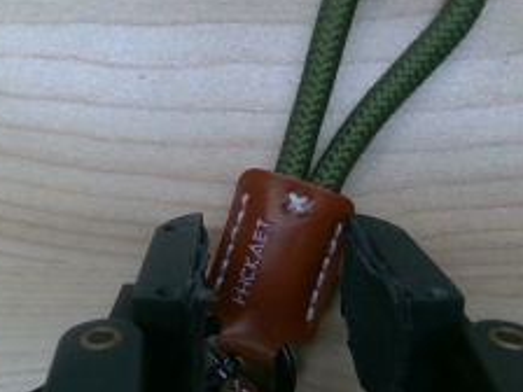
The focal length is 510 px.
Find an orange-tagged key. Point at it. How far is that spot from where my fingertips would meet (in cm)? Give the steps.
Where the fingertips would meet: pixel (274, 257), depth: about 11.2 cm
Orange-tagged key: pixel (274, 267), depth: about 8.8 cm
Forward = object depth - fingertip depth = 8.8 - 11.2 = -2.4 cm
Right of the fingertips: about -0.2 cm
Down from the fingertips: about 0.0 cm
Straight-line distance = sqrt(forward^2 + right^2 + down^2) = sqrt((-2.4)^2 + (-0.2)^2 + 0.0^2) = 2.4 cm
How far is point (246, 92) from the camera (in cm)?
11.4
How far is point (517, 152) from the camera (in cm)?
10.9
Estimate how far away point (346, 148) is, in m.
0.095
